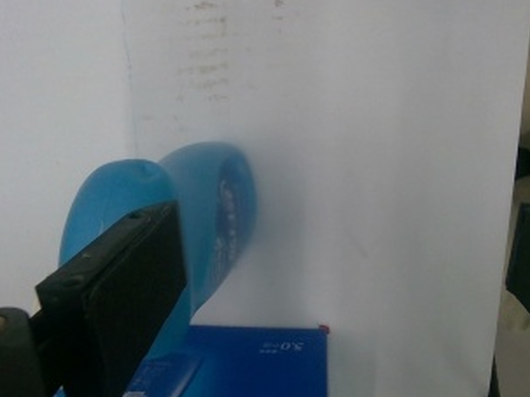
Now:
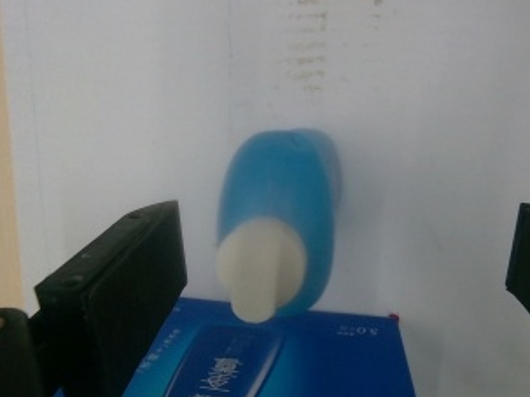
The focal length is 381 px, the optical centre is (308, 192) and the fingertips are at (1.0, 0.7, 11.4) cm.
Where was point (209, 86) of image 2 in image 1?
[109, 100]
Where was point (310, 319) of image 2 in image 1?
[231, 337]
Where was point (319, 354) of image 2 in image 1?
[234, 378]
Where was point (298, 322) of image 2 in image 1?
[217, 342]
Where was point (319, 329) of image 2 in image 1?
[239, 348]
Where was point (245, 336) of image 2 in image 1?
[159, 364]
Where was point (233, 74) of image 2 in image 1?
[134, 86]
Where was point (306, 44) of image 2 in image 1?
[208, 51]
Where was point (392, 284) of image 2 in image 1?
[320, 294]
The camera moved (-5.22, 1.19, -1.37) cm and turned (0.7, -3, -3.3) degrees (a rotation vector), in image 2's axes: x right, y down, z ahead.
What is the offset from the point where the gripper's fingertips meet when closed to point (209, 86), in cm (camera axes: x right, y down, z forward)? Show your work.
Same point in image 1: (109, 100)
Lens distortion: small
With the camera's turn undone = (109, 100) rotated by (-0.7, 3, 3.3) degrees = (140, 97)
Shift in x = 140 - 209 = -69 px
Pixels from centre = 140 - 308 = -168 px
Depth = (focal length · move right - pixels from centre · move ahead) / shift = (381 · (-5.22) - (-168) · (-1.37)) / (-69) = (-1988.82 - 230.16) / (-69) = -2218.98 / (-69) = 32.2 cm
Right of the camera = (x - centre x) · depth / focal length = (209 - 308) · 32.2 / 381 = -8.4 cm
Down from the camera = (y - centre y) · depth / focal length = (86 - 192) · 32.2 / 381 = -9.0 cm
Offset = (right, down, depth) - fingertips = (-8.4, -9.0, 32.2) - (1.0, 0.7, 11.4) = (-9.4, -9.7, 20.8) cm
If I closed now, would that point be between the fingertips? no
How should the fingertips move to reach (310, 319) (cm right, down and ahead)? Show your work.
Same point in image 1: (231, 337)
Lens distortion: small
With the camera's turn undone = (231, 337) rotated by (-0.7, 3, 3.3) degrees = (243, 337)
Shift in x = 243 - 310 = -67 px
Pixels from centre = 243 - 308 = -65 px
Depth = (focal length · move right - pixels from centre · move ahead) / shift = (381 · (-5.22) - (-65) · (-1.37)) / (-67) = (-1988.82 - 89.05) / (-67) = -2077.87 / (-67) = 31.0 cm
Right of the camera = (x - centre x) · depth / focal length = (310 - 308) · 31.0 / 381 = 0.2 cm
Down from the camera = (y - centre y) · depth / focal length = (319 - 192) · 31.0 / 381 = 10.3 cm
Offset = (right, down, depth) - fingertips = (0.2, 10.3, 31.0) - (1.0, 0.7, 11.4) = (-0.8, 9.6, 19.6) cm
If I closed now, would that point be between the fingertips? no
